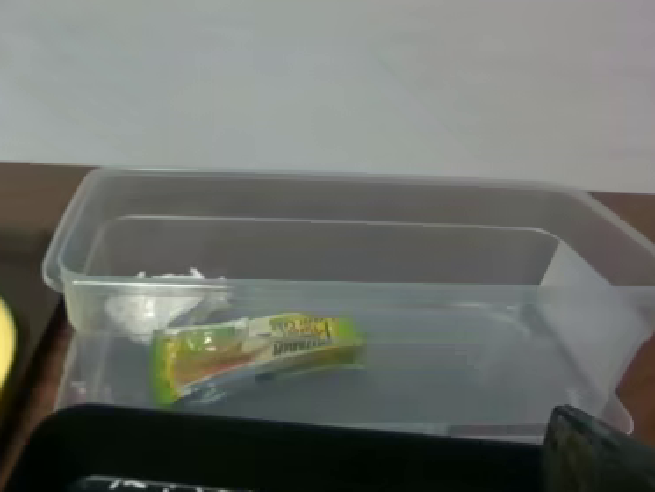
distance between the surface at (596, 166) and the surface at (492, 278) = 12.5 in
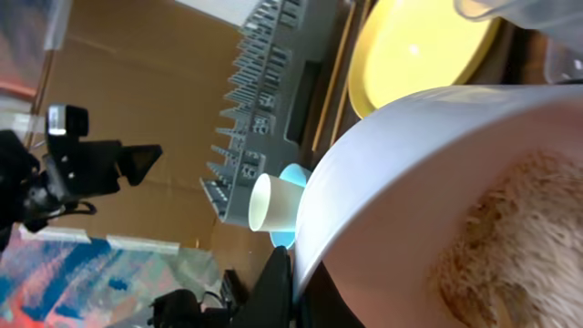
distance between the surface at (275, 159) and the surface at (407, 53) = 10.9 in
